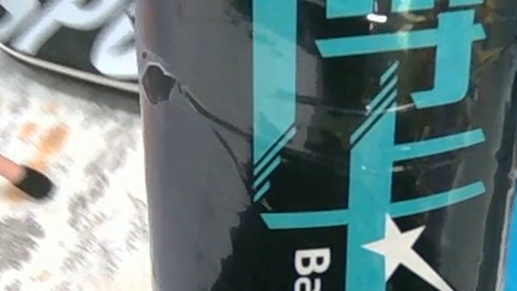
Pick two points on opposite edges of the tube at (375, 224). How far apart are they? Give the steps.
Actual size ≈ 5.5 cm
Endpoints: (150, 224), (507, 224)
Size in pixels = 507 - 150 = 357 px
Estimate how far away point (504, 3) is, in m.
0.085
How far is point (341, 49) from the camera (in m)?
0.078
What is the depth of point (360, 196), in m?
0.084
